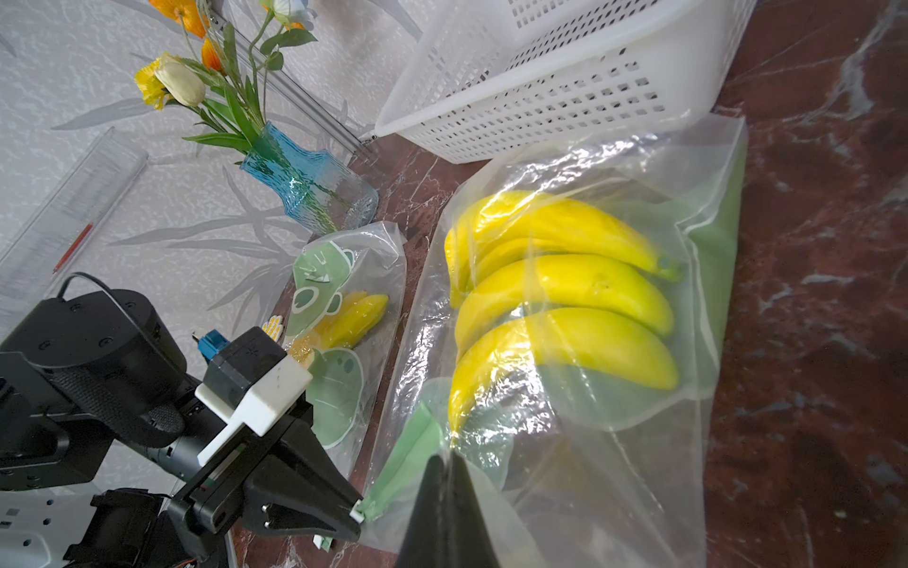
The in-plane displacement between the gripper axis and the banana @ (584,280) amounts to 79 millimeters to the right and 9 millimeters up.
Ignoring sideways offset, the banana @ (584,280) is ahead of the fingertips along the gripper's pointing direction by 103 millimeters.
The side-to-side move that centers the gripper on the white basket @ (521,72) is 47 millimeters to the right.
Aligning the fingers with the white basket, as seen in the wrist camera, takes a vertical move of 110 millimeters up.
